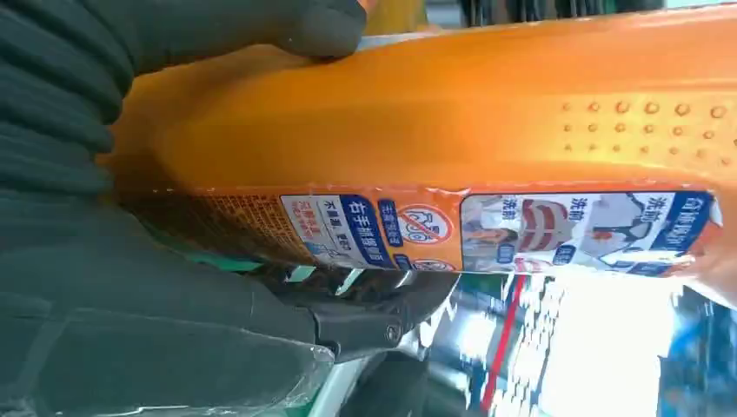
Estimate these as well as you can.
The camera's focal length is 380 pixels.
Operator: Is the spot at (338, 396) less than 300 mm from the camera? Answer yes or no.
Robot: no
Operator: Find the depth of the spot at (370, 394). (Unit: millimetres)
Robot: 802
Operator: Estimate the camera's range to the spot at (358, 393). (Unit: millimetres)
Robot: 811
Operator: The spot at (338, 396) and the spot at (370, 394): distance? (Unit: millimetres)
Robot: 76
